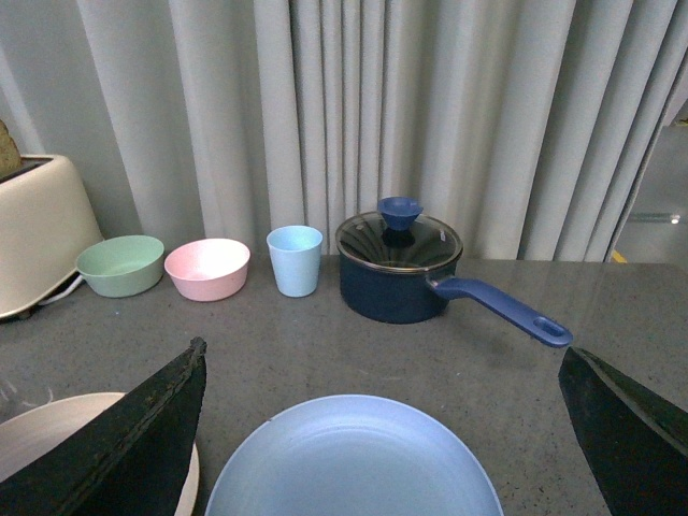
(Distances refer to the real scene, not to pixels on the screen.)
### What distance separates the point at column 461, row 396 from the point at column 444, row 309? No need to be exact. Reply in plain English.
distance from the point at column 461, row 396 to the point at column 444, row 309 is roughly 6 inches

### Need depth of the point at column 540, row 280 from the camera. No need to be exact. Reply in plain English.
Seen from the camera, the point at column 540, row 280 lies at a depth of 26 inches.

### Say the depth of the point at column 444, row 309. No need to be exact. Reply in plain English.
The camera sees the point at column 444, row 309 at a depth of 23 inches.

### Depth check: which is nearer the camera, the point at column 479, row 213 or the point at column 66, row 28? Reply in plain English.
The nearer to the camera, of the point at column 479, row 213 and the point at column 66, row 28, is the point at column 66, row 28.

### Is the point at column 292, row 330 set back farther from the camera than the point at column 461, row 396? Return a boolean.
true

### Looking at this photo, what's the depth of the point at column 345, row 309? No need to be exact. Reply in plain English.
The point at column 345, row 309 appears at a camera distance of 23 inches.

